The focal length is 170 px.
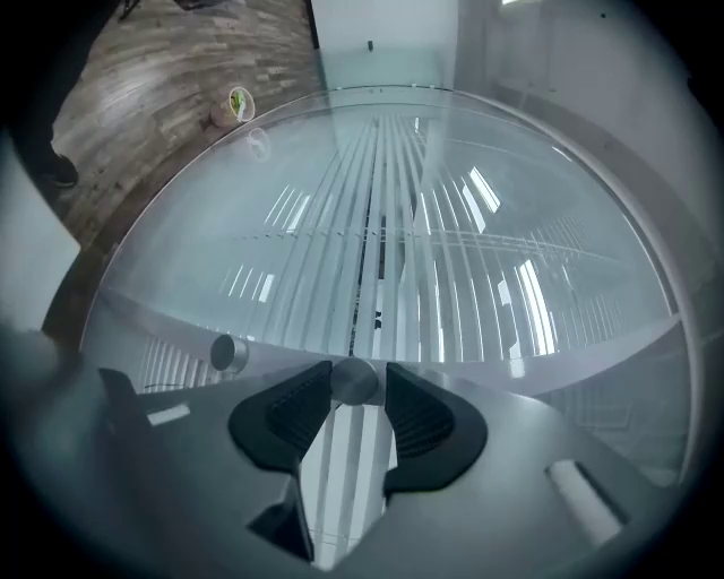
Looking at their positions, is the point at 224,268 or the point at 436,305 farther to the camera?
the point at 224,268

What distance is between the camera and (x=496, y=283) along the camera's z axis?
16.5 cm

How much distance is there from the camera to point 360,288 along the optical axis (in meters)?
0.178

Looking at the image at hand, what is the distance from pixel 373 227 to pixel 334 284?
0.093m

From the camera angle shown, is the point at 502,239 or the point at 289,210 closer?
the point at 502,239

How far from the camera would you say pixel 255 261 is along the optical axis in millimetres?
208

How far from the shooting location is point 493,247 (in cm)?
18.5

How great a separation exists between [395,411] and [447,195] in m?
0.289

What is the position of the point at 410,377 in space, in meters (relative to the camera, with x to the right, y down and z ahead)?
(0.024, 0.047, 0.080)

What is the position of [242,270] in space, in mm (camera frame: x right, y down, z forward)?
(-163, -20, 203)

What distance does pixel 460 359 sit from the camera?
0.135 metres

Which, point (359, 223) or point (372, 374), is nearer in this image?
point (372, 374)

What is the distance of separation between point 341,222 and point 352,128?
1.568 feet

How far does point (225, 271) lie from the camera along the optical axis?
0.671ft

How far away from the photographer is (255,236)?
23.1cm

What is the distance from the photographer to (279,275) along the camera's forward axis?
0.639ft

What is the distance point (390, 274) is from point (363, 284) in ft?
0.103

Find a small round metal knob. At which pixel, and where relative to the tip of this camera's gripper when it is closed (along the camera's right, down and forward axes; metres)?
[353, 382], offset (0.001, 0.012, -0.001)
